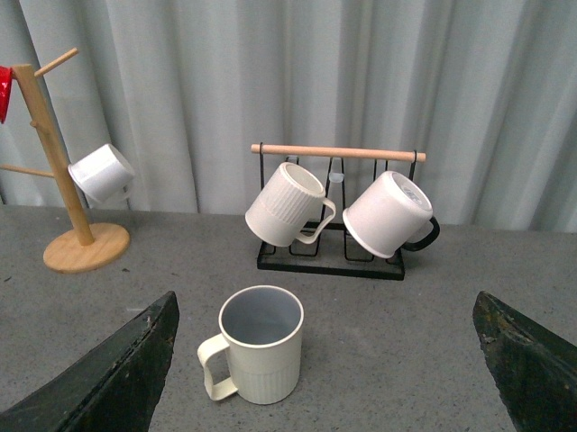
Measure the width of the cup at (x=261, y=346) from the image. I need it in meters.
About 0.091m across.
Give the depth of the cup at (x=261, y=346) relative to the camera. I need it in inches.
Its depth is about 12.6in.
